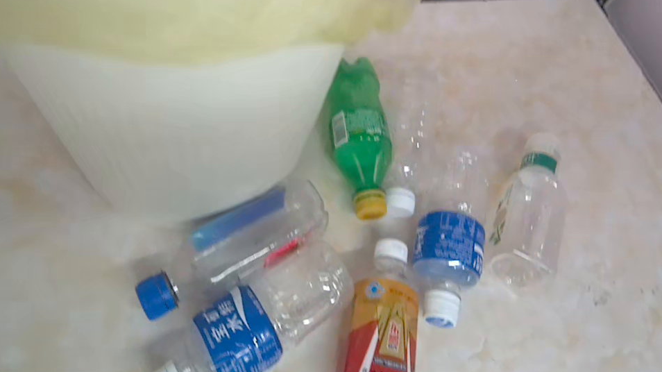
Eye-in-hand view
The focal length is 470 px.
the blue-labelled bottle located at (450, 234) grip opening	0.062 metres
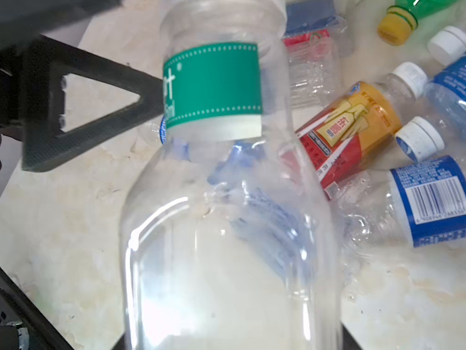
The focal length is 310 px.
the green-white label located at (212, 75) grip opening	0.018 metres
